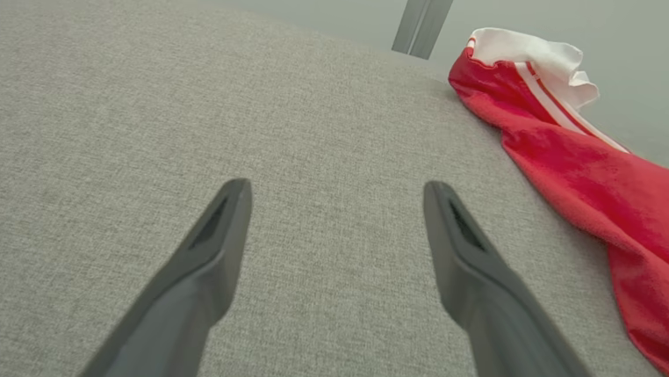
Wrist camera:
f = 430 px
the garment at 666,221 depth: 24.6 cm
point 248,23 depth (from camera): 41.7 cm
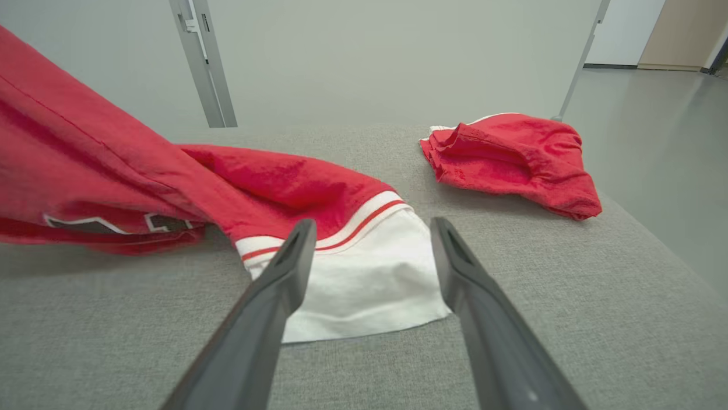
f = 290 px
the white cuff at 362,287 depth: 18.6 cm
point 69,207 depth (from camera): 17.4 cm
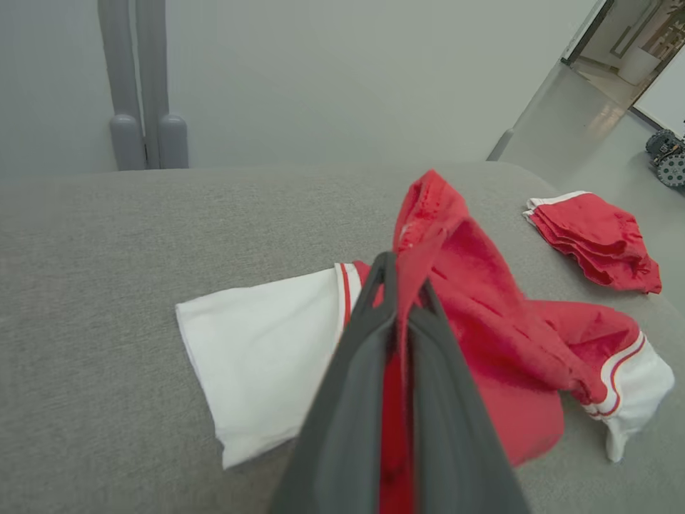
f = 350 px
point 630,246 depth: 35.2 cm
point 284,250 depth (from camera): 29.7 cm
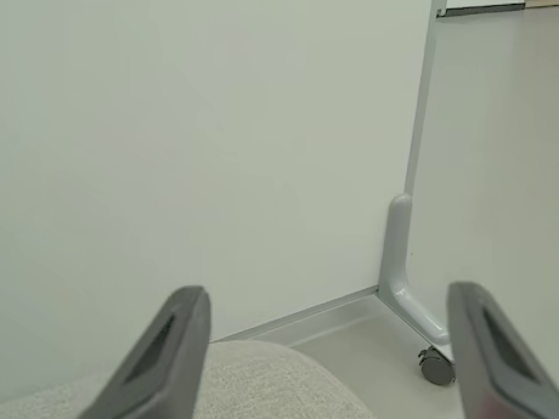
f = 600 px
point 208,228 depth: 77.4 cm
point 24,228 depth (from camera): 65.6 cm
